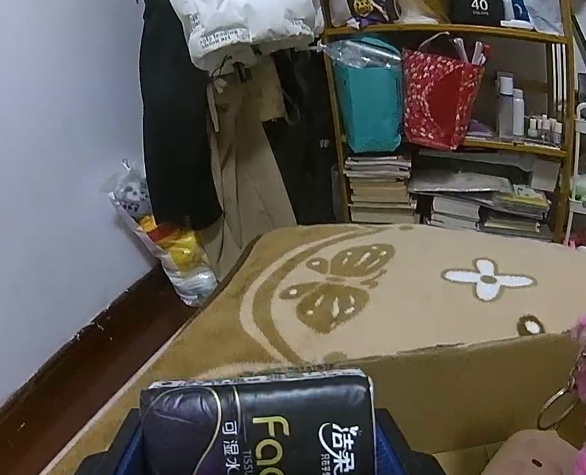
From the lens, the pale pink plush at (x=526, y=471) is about 6.9 inches away.
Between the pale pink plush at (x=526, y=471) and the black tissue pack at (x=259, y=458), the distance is 7.3 inches.
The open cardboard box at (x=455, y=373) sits 8.2 inches from the camera.
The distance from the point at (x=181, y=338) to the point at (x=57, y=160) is 30.7 inches.
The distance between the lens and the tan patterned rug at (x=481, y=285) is 16.9 inches.
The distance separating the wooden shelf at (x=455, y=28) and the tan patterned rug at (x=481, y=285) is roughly 31.7 inches.
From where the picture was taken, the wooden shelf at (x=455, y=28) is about 35.5 inches away.
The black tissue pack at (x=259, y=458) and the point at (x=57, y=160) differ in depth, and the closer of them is the black tissue pack at (x=259, y=458).
